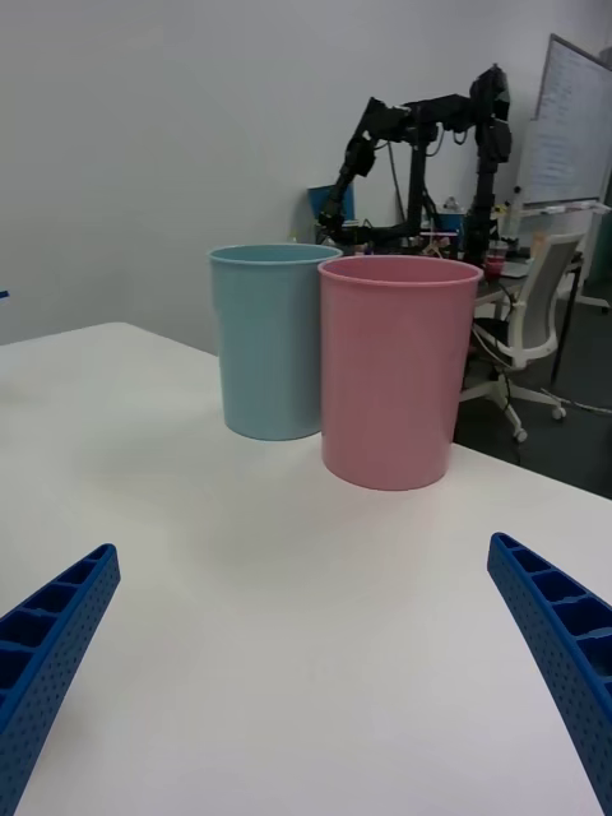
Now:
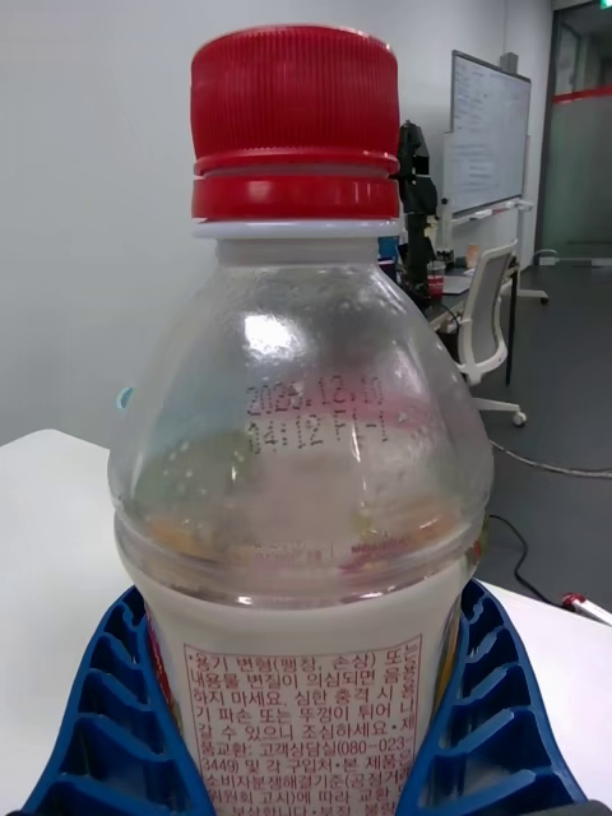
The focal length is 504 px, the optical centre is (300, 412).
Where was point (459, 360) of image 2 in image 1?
[507, 343]
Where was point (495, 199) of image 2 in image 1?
[570, 197]
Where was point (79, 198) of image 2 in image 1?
[170, 130]
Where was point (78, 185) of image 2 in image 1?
[170, 118]
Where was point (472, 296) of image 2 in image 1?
[530, 280]
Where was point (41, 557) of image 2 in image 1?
[115, 401]
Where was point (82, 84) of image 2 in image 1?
[187, 21]
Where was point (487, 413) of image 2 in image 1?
[526, 404]
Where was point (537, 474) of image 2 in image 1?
[568, 465]
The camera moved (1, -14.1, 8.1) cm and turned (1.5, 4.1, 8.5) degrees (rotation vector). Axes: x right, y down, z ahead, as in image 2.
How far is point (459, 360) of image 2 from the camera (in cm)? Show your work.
Match in image 1: (507, 343)
Lens distortion: small
Corrected for the turn = (507, 343) rotated by (-1.5, -4.1, -8.5) degrees = (454, 332)
Disparity in y = 332 − 360 = -28 px
Pixels from centre = 332 − 412 = -80 px
Depth = (focal length × move down − pixels from centre × move ahead) / disparity = (504 × (-14.1) − (-80) × 8.1) / (-28) = (-7106.4 − (-648)) / (-28) = -6458.4 / (-28) = 230.7 cm
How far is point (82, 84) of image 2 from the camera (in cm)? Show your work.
Match in image 1: (187, 21)
Lens distortion: too large to triangulate
Depth by eye ≈ 147.7 cm
